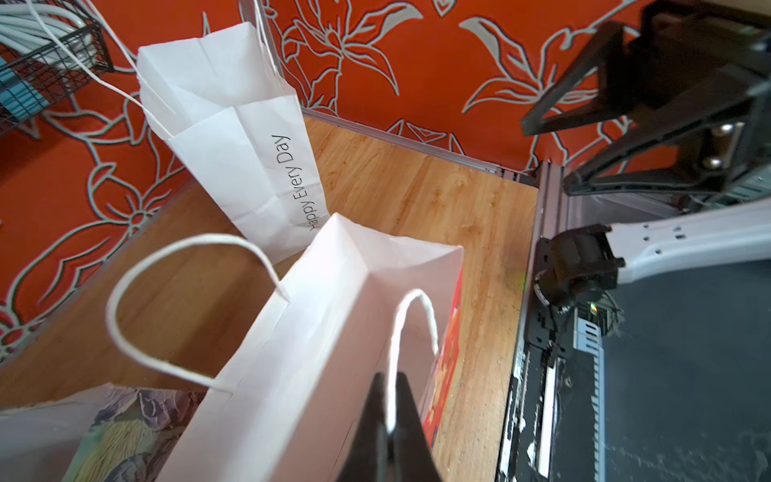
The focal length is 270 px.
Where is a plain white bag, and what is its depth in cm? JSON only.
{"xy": [215, 92], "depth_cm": 42.9}
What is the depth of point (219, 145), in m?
0.308
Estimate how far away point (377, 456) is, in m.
0.062
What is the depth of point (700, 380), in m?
0.411
